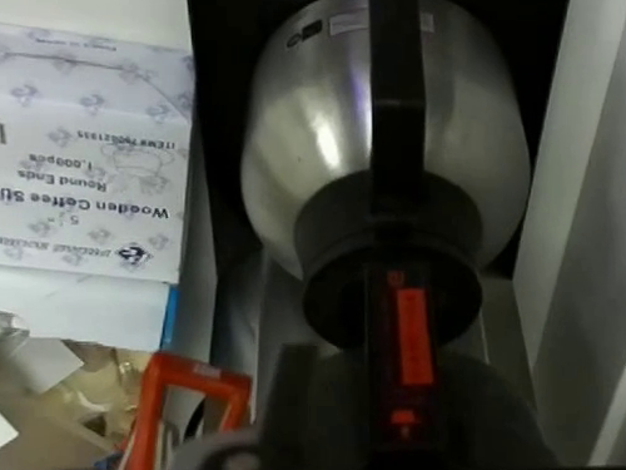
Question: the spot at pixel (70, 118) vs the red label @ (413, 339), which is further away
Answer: Probably the spot at pixel (70, 118).

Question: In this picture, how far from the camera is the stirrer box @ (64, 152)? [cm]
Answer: The depth is 55 cm.

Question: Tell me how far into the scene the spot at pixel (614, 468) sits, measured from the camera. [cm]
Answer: 28 cm or so.

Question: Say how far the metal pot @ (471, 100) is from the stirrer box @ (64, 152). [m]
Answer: roughly 0.24 m

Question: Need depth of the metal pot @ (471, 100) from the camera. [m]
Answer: It's roughly 0.49 m from the lens.

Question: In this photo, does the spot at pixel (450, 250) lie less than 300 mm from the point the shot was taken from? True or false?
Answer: false

